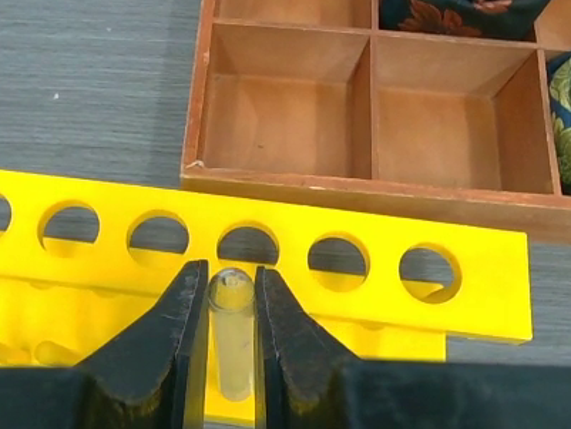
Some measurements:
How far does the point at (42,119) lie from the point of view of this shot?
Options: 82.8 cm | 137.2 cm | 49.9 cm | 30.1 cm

30.1 cm

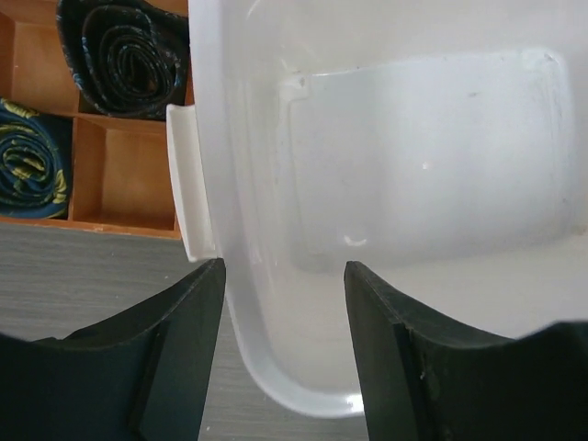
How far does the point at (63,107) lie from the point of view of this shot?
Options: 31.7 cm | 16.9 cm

31.7 cm

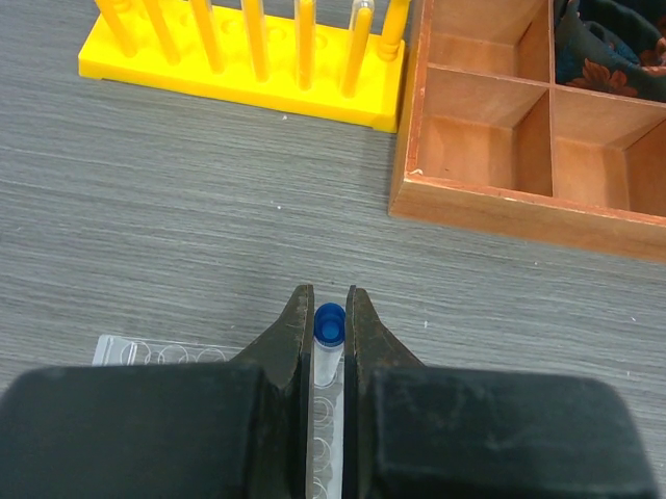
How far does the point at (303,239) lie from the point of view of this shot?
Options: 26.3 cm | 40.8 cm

26.3 cm

